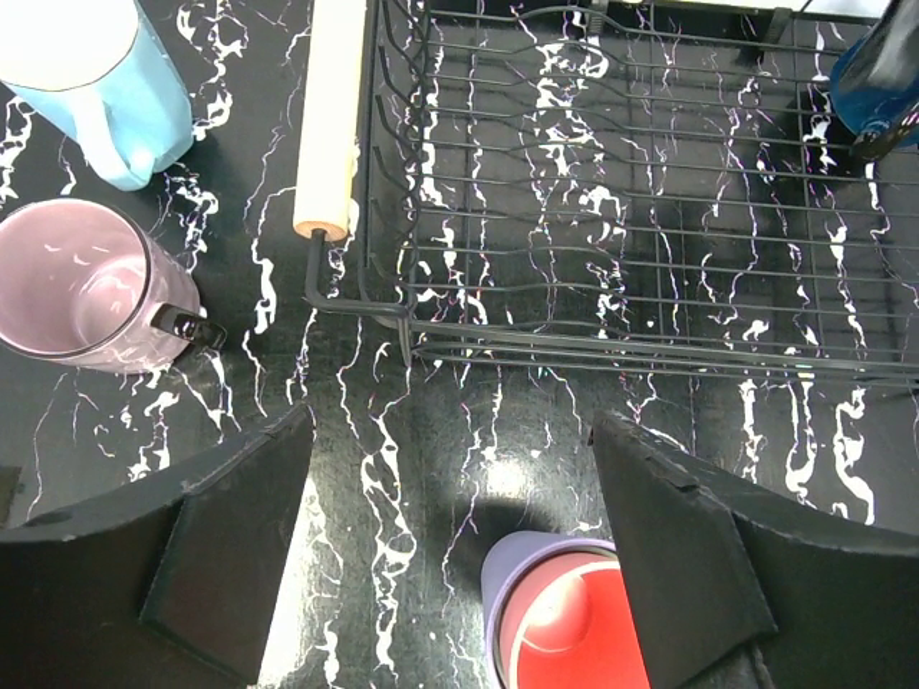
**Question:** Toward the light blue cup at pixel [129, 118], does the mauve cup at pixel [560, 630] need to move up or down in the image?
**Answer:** up

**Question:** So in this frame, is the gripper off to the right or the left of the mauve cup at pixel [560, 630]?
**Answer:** left

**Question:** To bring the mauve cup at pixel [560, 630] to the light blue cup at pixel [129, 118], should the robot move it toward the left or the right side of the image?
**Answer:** left

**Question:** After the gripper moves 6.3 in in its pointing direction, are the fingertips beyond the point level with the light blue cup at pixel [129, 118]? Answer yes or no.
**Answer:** no

